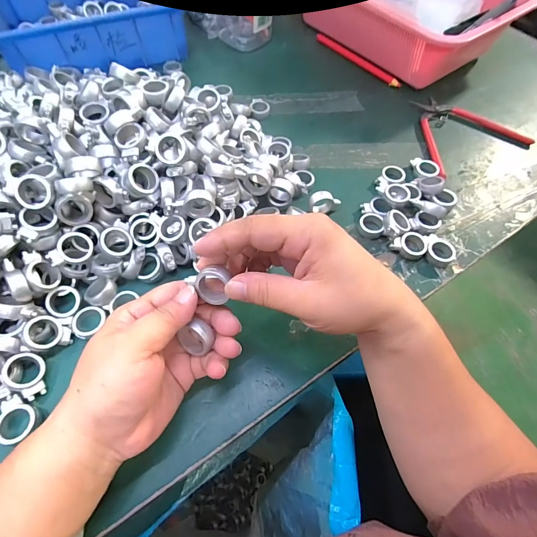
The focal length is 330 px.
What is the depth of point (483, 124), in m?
0.408
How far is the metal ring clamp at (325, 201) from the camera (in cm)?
33.6
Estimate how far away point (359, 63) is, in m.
0.489
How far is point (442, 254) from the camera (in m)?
0.311
